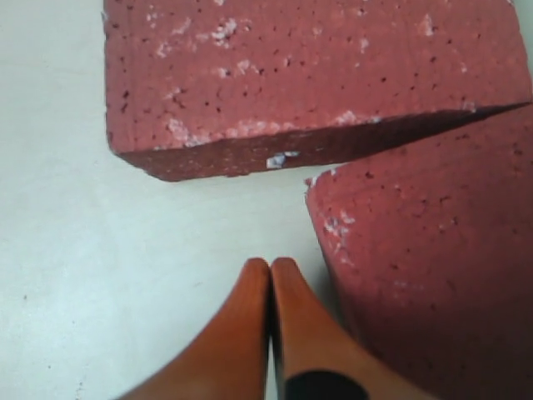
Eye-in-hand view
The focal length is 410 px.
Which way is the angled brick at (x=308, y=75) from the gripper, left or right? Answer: right
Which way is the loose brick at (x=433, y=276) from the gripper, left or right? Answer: right
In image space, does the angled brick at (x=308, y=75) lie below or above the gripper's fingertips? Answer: above
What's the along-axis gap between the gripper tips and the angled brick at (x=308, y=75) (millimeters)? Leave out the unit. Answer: 28
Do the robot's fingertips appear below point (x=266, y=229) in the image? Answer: yes
